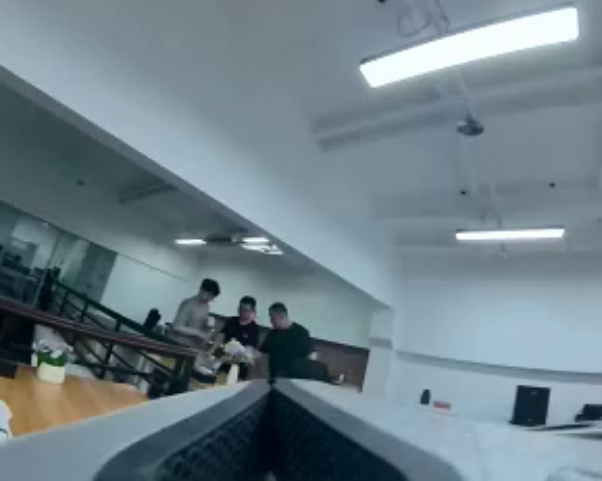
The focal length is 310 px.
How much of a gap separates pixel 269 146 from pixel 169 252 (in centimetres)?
517.4

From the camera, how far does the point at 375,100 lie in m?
2.945

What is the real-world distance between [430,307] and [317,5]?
4423 mm

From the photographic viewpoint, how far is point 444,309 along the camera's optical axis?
4.708 m

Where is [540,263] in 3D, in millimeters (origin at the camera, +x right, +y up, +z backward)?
(3525, -359, -4093)

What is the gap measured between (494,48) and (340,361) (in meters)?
5.222

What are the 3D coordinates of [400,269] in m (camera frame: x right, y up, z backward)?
(1.729, -0.508, -5.359)

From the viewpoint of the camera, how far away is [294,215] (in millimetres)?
3182

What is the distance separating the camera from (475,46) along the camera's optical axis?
1.428 meters

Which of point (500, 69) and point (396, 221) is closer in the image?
point (500, 69)

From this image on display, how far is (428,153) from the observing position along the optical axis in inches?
133.75

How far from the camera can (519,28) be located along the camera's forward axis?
125.0 centimetres

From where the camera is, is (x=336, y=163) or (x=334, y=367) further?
(x=334, y=367)

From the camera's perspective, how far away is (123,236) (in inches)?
256.03

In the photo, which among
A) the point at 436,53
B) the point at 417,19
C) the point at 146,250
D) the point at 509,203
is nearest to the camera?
the point at 436,53

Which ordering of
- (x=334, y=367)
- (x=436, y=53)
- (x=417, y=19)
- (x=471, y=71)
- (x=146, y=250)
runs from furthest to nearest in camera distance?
(x=146, y=250) → (x=334, y=367) → (x=471, y=71) → (x=417, y=19) → (x=436, y=53)

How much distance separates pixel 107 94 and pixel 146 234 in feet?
18.768

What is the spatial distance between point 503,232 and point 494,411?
2.542m

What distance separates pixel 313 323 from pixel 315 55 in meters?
4.814

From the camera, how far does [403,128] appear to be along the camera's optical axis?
2.978m

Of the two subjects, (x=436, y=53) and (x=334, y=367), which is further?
(x=334, y=367)

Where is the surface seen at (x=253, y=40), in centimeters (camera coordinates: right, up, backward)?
(-41.5, 183.6, -255.3)

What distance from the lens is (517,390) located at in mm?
3456
